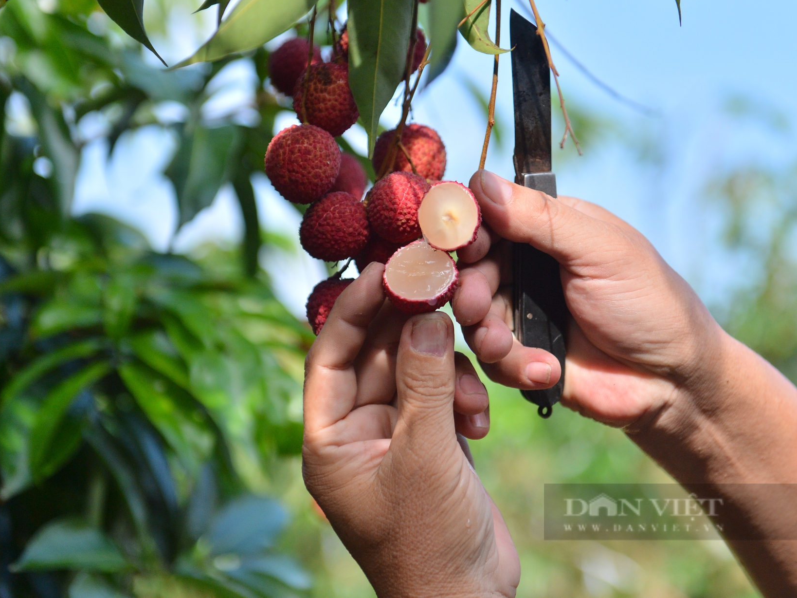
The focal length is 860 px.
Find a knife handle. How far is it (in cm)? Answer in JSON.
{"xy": [539, 301], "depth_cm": 42.2}
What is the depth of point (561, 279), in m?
0.43
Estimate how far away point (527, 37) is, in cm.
37.7
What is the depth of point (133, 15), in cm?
30.9
